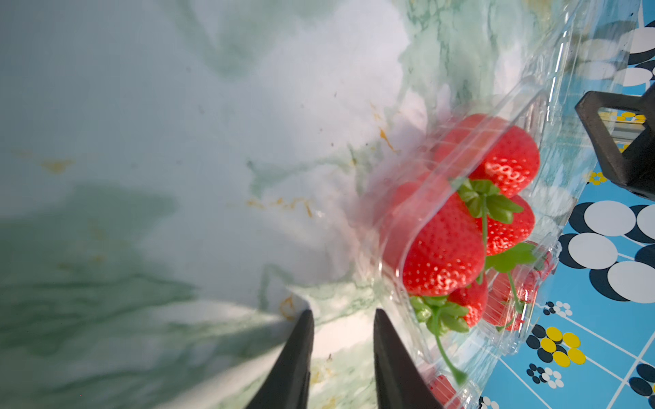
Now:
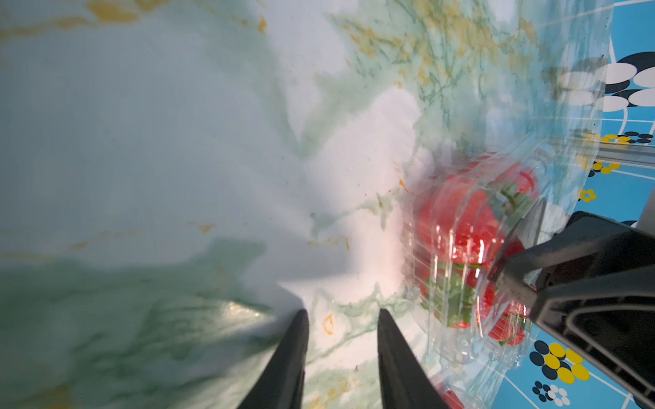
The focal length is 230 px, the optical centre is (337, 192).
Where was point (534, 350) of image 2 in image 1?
[531, 334]
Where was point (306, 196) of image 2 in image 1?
[239, 135]
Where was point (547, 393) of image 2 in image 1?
[541, 375]
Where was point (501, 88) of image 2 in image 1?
[515, 28]
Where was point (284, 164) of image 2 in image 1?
[192, 81]
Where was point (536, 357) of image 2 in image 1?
[533, 340]
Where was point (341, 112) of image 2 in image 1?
[287, 13]
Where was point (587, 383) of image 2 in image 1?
[583, 366]
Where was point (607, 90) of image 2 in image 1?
[630, 61]
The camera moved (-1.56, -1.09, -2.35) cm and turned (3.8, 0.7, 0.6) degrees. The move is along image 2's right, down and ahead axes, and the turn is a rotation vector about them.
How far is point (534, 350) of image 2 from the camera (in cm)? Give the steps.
Same point in image 1: (531, 334)
Lens distortion: small, but non-square pixels can throw off triangulation
Depth by eye ≈ 60.1 cm
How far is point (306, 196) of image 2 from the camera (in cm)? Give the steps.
Same point in image 1: (239, 135)
Lens distortion: small
Corrected for the turn = (239, 135) rotated by (-3.8, -0.7, -0.6) degrees = (237, 152)
Shift in x = 237 - 306 = -69 px
Pixels from centre = 237 - 337 = -100 px
Depth = (focal length · move right - pixels from centre · move ahead) / shift = (230 · (-1.56) - (-100) · (-2.35)) / (-69) = (-358.8 - 235) / (-69) = -593.8 / (-69) = 8.6 cm
